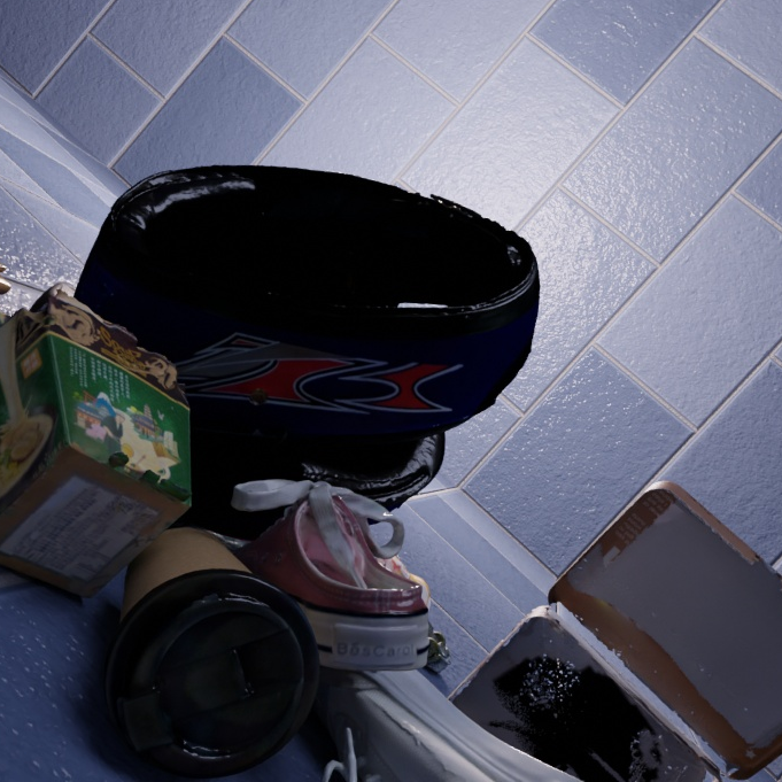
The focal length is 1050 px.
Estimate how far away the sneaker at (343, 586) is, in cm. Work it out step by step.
Opposite edges: (235, 487), (426, 664)
Physical size across the line of sight ≈ 14.8 cm
Size in pixels = √((426 − 235)² + (664 − 487)²) = 260 px
Distance from the camera = focal length × physical size ÷ size in pixels = 1050 × 14.8 ÷ 260 = 59.8 cm
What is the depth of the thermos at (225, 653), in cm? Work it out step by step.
Opposite edges: (211, 533), (211, 778)
Physical size across the line of sight ≈ 11.5 cm
Size in pixels = 778 − 533 = 245 px
Distance from the camera = focal length × physical size ÷ size in pixels = 1050 × 11.5 ÷ 245 = 49.3 cm
